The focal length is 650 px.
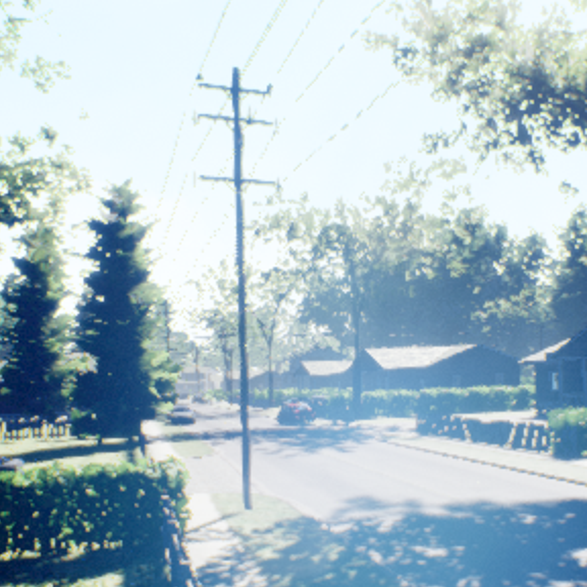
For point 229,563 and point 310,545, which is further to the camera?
point 310,545

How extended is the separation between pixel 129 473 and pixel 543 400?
152ft

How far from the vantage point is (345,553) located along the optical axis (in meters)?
12.1

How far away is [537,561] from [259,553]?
525cm

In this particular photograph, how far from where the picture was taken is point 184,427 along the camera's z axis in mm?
52639

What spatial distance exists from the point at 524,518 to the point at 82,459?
2367 cm

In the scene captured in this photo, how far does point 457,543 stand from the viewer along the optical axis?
503 inches

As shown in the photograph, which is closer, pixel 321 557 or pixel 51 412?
pixel 321 557

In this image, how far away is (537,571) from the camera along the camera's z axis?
1060 centimetres

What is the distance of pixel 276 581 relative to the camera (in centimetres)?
1057

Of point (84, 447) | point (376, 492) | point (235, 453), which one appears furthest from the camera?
point (84, 447)

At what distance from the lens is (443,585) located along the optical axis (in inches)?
401

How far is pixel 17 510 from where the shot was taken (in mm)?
13008

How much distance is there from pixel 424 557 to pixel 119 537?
20.3 feet

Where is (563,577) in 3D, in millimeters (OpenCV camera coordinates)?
(4523, 4781, 10184)

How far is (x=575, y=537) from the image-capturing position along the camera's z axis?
12.7 metres

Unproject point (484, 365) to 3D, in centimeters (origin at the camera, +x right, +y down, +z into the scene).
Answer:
(2004, 782, 6624)

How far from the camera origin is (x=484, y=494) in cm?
1798

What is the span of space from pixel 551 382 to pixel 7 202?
42.3 metres

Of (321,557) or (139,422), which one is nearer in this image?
(321,557)

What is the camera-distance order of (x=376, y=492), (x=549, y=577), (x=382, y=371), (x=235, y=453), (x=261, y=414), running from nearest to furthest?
(x=549, y=577) < (x=376, y=492) < (x=235, y=453) < (x=261, y=414) < (x=382, y=371)

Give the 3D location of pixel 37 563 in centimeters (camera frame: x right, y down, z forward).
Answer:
(-504, 543, 1300)

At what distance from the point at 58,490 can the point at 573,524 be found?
36.3ft
